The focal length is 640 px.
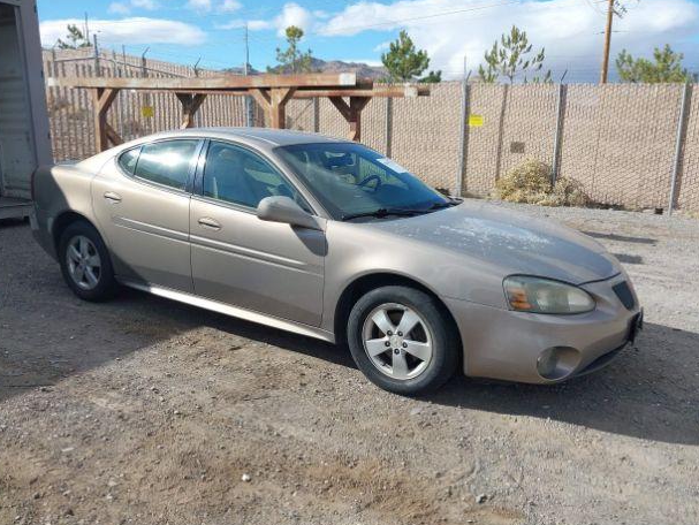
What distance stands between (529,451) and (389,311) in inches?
44.9

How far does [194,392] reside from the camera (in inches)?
158

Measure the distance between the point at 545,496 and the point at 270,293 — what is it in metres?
2.20

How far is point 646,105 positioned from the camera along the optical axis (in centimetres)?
1324

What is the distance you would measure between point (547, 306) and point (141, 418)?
7.84 ft

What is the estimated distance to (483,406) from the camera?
3.92m

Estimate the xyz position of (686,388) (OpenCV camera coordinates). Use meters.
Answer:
(2.23, 0.83, 4.23)

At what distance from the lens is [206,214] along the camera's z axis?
466 centimetres

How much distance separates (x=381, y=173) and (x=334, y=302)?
138cm

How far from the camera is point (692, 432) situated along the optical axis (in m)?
3.66

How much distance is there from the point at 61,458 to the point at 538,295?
8.76 ft

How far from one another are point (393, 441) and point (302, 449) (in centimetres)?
50

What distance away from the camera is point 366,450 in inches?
134

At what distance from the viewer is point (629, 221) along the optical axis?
38.3 feet

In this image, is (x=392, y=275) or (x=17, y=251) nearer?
(x=392, y=275)

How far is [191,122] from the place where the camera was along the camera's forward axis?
10.5 meters

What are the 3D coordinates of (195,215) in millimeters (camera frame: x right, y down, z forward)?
(-1128, -341, 4715)

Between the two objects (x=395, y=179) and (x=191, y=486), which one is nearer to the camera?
(x=191, y=486)

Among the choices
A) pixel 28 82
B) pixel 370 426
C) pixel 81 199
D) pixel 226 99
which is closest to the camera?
pixel 370 426

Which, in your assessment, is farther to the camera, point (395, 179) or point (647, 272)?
point (647, 272)

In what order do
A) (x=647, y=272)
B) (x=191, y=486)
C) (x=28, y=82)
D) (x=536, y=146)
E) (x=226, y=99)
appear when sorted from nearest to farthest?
(x=191, y=486)
(x=647, y=272)
(x=28, y=82)
(x=536, y=146)
(x=226, y=99)

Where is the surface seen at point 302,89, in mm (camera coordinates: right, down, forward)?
(-651, -2387, 8880)

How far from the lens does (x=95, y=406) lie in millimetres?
3774
